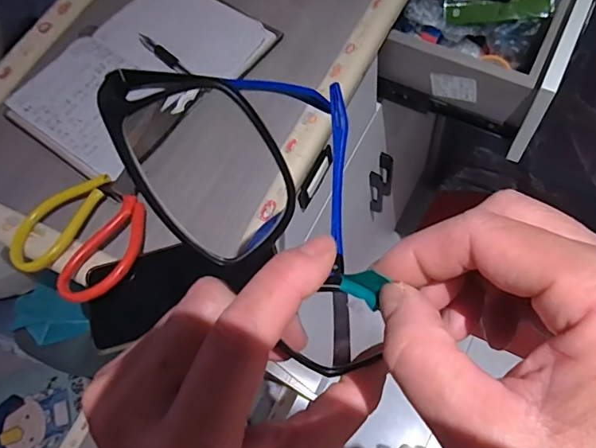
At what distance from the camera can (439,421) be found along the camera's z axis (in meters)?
0.123

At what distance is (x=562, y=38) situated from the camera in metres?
0.538

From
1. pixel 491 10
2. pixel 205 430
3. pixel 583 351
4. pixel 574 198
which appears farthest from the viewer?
pixel 574 198

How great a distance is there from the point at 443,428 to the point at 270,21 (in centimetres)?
53.6

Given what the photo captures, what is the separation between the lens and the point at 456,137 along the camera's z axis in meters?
1.318

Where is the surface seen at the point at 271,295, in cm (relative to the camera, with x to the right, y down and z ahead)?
(-0.7, 2.2, 14.6)

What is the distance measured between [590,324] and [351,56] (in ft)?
1.519

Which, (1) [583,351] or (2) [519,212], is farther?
(2) [519,212]

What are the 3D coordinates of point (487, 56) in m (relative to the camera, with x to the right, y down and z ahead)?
(0.273, -0.240, 0.674)

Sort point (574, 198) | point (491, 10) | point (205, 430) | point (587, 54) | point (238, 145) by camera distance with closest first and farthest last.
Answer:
point (205, 430), point (238, 145), point (491, 10), point (587, 54), point (574, 198)

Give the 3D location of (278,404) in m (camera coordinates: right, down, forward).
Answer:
(-0.034, 0.349, 0.927)

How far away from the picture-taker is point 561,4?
0.588 meters

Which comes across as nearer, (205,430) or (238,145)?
(205,430)

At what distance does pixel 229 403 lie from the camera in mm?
141

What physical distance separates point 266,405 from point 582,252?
0.887 meters

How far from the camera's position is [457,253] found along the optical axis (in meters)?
0.138

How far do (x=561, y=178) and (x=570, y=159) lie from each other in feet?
0.194

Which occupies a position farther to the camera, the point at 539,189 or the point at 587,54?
the point at 539,189

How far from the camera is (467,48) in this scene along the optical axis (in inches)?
27.14

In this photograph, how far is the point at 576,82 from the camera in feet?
3.566

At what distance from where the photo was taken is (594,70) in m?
1.066

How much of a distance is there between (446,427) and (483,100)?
0.568 m

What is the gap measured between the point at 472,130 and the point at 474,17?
2.258ft
